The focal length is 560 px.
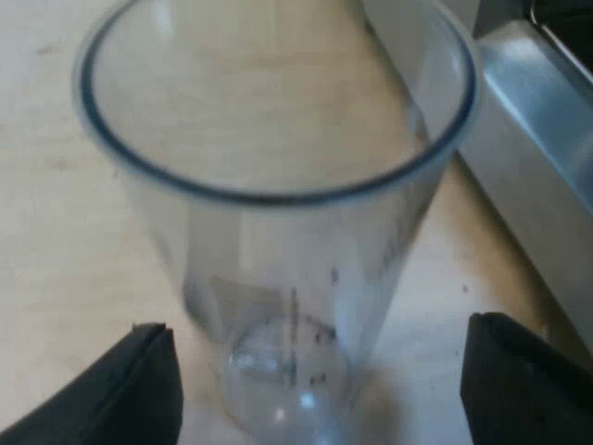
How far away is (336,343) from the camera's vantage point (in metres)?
0.174

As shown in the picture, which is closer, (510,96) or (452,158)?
(510,96)

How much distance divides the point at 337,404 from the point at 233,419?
3.0cm

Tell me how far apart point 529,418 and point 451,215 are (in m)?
0.121

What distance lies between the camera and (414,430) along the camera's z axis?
0.158m

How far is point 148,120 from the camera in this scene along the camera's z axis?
0.232m

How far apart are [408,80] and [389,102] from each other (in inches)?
0.63

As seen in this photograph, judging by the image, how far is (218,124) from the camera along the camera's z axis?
231 mm

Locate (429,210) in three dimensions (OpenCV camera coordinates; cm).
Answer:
(4.6, -0.9, 20.5)

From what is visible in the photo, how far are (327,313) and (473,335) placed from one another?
0.072 metres

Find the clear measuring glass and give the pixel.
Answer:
(278, 232)

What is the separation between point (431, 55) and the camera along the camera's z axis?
0.204 metres

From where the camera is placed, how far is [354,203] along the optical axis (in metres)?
0.204

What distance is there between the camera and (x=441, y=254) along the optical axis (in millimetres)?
194

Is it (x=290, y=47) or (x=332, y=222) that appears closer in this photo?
(x=332, y=222)

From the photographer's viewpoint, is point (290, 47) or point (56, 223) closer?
point (56, 223)

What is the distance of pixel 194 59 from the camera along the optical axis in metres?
0.256

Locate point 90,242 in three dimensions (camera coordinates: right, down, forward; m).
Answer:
(-0.074, 0.002, 0.195)
